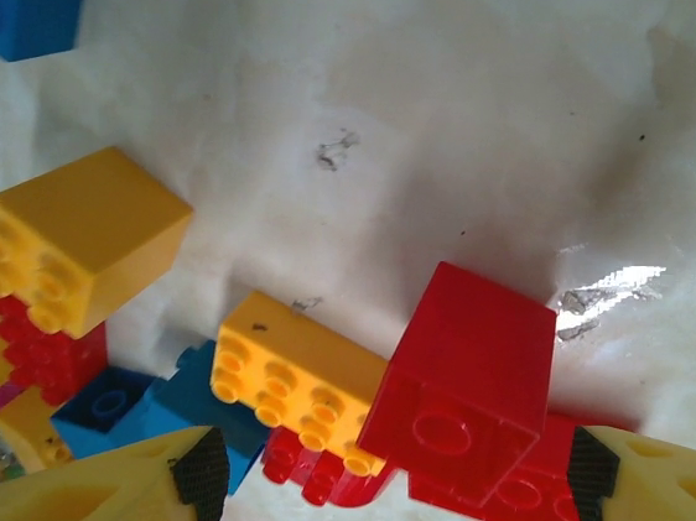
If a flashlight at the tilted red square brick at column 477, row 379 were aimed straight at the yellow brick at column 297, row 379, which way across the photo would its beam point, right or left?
left
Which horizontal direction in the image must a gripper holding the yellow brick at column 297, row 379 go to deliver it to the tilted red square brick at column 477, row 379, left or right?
right
